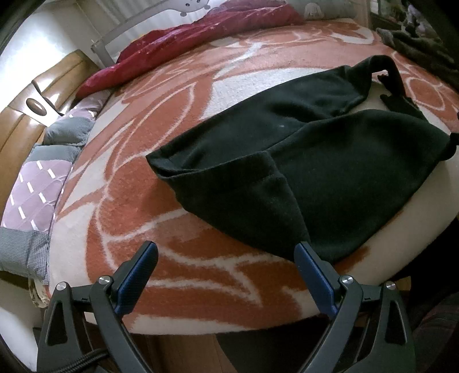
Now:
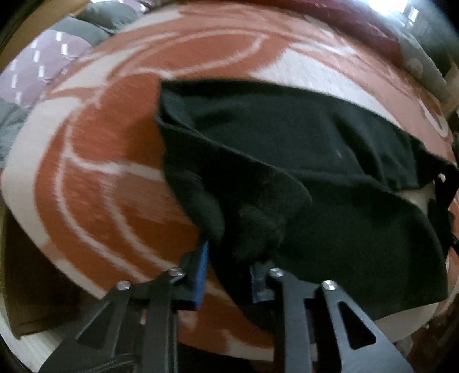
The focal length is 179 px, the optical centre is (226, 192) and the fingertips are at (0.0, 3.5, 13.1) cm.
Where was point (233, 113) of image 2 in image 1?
[201, 149]
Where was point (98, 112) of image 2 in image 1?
[114, 202]
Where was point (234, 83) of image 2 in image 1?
[193, 131]
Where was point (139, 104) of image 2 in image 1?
[143, 181]
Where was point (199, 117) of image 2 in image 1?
[185, 164]
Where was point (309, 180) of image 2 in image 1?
[272, 153]
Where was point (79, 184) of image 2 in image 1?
[129, 249]
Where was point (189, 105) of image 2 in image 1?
[175, 161]
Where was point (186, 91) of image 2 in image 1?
[166, 153]
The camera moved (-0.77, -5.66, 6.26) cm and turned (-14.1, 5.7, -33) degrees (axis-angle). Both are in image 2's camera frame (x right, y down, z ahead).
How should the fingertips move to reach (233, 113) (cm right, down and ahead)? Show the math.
Same point in image 1: (201, 149)
Lens distortion: too large to triangulate
Depth ≈ 18.0 cm
Right of the camera ≈ 0.8 cm
Down from the camera ≈ -8.6 cm
From the fingertips = (right, down, depth) - fingertips = (0.8, -8.6, 18.0) - (0.0, 3.5, 13.1) = (0.8, -12.1, 4.9) cm
Is that point where the fingertips would close? no
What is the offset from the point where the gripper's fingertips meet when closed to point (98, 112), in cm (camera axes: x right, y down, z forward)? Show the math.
Same point in image 1: (114, 202)
Lens distortion: too large to triangulate
Depth ≈ 19.6 cm
Right of the camera ≈ -19.0 cm
Down from the camera ≈ -12.0 cm
From the fingertips = (right, down, depth) - fingertips = (-19.0, -12.0, 19.6) - (0.0, 3.5, 13.1) = (-19.0, -15.5, 6.5) cm
Is that point where the fingertips would close? no
